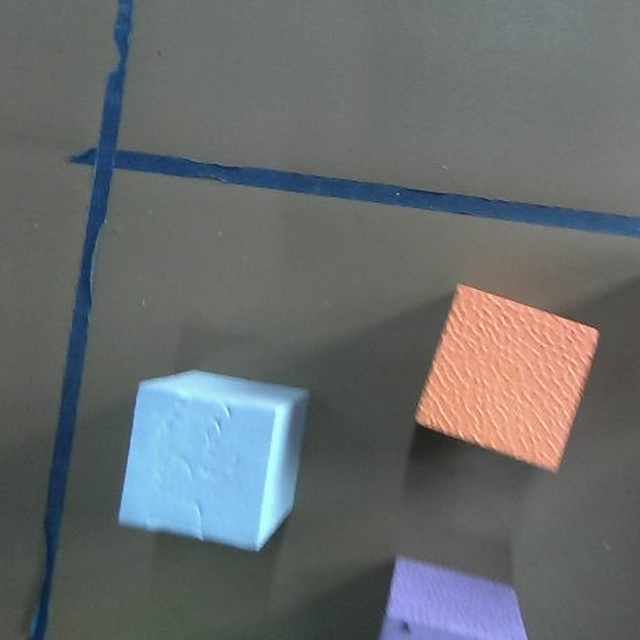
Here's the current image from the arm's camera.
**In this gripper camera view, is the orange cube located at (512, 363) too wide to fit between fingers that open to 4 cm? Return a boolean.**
true

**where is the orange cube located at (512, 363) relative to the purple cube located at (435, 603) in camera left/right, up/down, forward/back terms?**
right by 3.1 cm, up by 10.6 cm, back by 1.8 cm

